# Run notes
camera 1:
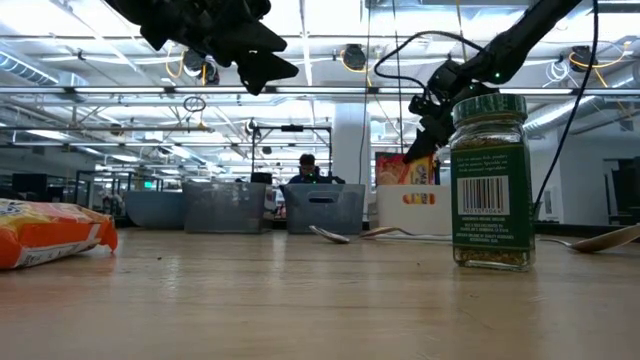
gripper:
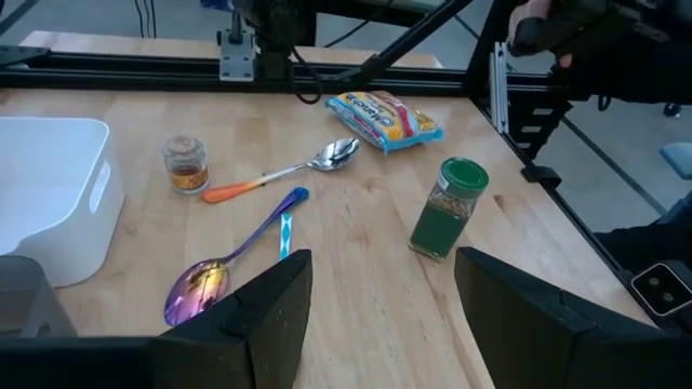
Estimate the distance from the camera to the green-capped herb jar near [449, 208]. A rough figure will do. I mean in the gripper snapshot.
32cm

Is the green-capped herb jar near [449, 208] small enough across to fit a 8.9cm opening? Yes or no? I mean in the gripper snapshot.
yes

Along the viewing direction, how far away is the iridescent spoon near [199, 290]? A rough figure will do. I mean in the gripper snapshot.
30cm

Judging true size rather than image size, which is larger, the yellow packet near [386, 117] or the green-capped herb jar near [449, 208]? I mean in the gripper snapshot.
the yellow packet

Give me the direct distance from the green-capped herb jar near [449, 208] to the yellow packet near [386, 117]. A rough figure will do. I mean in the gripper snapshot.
20cm

